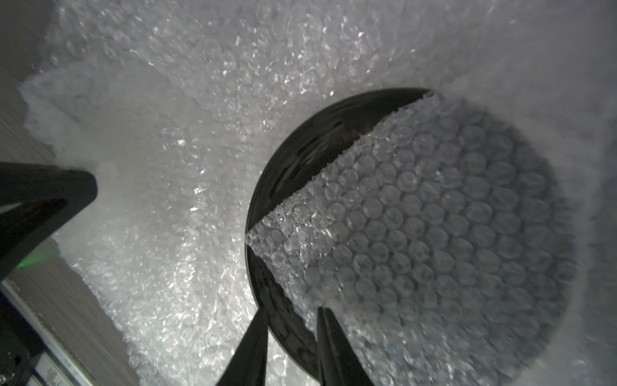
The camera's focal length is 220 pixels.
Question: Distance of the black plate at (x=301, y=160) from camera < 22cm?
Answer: yes

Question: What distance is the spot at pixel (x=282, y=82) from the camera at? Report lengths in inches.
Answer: 5.0in.

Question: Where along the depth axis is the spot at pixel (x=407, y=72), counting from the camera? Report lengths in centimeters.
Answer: Roughly 11.4cm from the viewpoint.

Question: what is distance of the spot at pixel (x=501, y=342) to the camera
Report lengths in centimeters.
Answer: 9.2cm, roughly.

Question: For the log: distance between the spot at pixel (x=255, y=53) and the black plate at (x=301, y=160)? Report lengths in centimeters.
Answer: Approximately 6.5cm.

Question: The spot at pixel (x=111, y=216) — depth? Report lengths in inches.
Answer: Its depth is about 6.3in.

